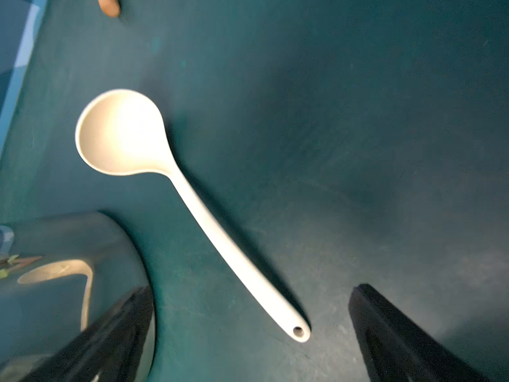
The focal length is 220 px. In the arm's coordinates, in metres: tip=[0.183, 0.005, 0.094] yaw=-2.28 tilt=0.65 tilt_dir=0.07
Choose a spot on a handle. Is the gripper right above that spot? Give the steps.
Handle: at (282, 311)
Where the gripper would land: (307, 246)
Offset right in the picture ≈ -0.016 m
Offset up in the picture ≈ -0.046 m
Picture right, in the arm's axes = (cos(yaw), sin(yaw)) = (cos(-2.28), sin(-2.28)) = (-0.651, -0.759)
Picture up, in the arm's axes = (-sin(yaw), cos(yaw)) = (0.759, -0.651)
Move = offset right × picture right + offset up × picture up = -0.016 × (-0.651, -0.759) + (-0.046) × (0.759, -0.651) = (-0.024, 0.042) m
New position = tip + move = (0.183, 0.005) + (-0.024, 0.042) = (0.159, 0.047) m
Distance to move = √((-0.024)² + 0.042²) = 0.048 m
Lined up (within 0.02 m)? 0.048 ≥ 0.02, so no
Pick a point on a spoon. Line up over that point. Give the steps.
Spoon: at (120, 138)
Where the gripper would land: (307, 246)
Offset right in the picture ≈ -0.183 m
Offset up in the picture ≈ 0.091 m
Picture right, in the arm's axes = (cos(yaw), sin(yaw)) = (cos(-2.28), sin(-2.28)) = (-0.651, -0.759)
Picture up, in the arm's axes = (-sin(yaw), cos(yaw)) = (0.759, -0.651)
Move = offset right × picture right + offset up × picture up = -0.183 × (-0.651, -0.759) + 0.091 × (0.759, -0.651) = (0.188, 0.080) m
New position = tip + move = (0.183, 0.005) + (0.188, 0.080) = (0.371, 0.085) m
Distance to move = √(0.188² + 0.080²) = 0.204 m
Lined up to begin with (within 0.02 m)? 0.204 ≥ 0.02, so no
